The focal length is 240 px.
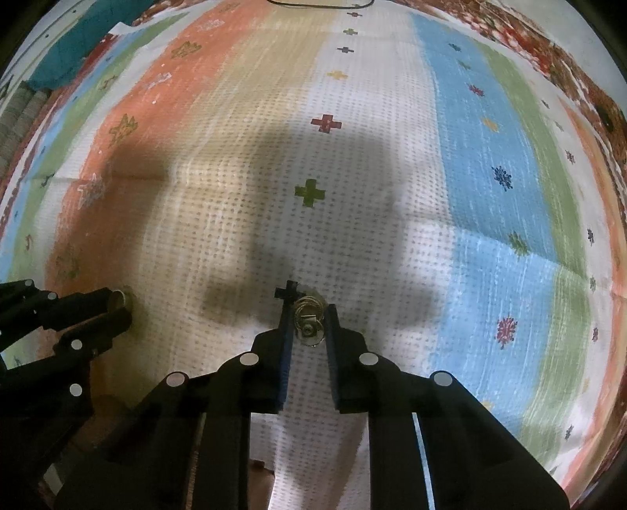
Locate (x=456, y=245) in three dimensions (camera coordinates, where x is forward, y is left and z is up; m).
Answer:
(0.122, -0.083, 0.006)

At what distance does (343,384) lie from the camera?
69 mm

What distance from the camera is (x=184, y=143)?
141 millimetres

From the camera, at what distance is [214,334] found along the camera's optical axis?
0.383 ft

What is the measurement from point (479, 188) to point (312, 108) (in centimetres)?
13.0

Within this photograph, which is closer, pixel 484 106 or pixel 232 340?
pixel 232 340

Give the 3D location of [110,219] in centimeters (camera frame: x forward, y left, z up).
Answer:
(13.0, 14.9, 2.7)

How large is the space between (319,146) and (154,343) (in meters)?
0.157

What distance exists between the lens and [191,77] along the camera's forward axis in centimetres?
16.0

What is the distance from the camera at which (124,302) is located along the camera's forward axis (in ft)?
0.380

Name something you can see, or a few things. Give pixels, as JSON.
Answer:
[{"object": "ring", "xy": [119, 299]}, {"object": "black cord", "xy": [318, 6]}]

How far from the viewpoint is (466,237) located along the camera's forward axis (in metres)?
0.123

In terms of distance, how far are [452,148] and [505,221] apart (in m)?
0.064

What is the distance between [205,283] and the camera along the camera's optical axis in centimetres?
12.2

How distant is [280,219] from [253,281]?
0.118ft

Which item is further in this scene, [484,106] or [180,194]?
[484,106]

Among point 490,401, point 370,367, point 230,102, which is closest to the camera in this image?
point 370,367

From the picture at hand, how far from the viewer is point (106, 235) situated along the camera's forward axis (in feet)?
0.417
